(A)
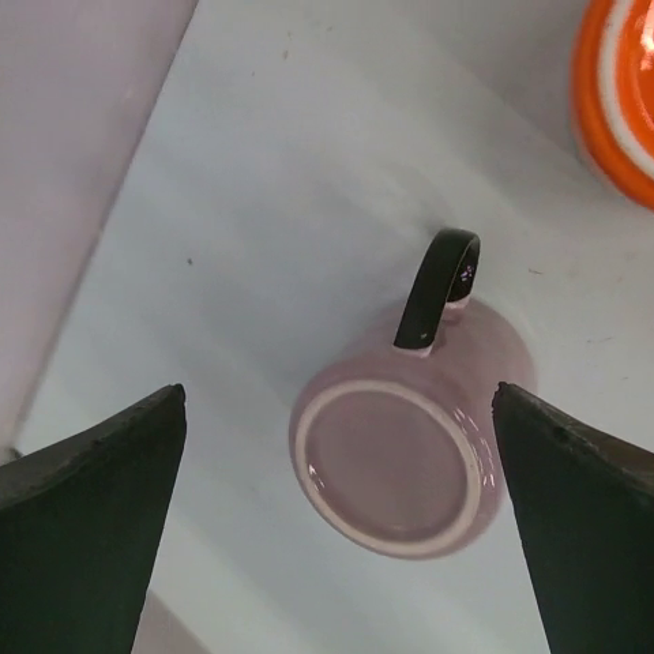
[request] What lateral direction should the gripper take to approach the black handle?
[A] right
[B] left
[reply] A
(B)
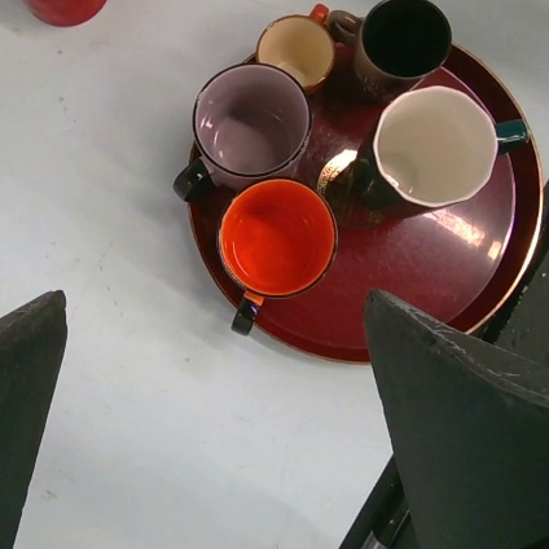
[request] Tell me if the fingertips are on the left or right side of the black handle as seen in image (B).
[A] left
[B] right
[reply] B
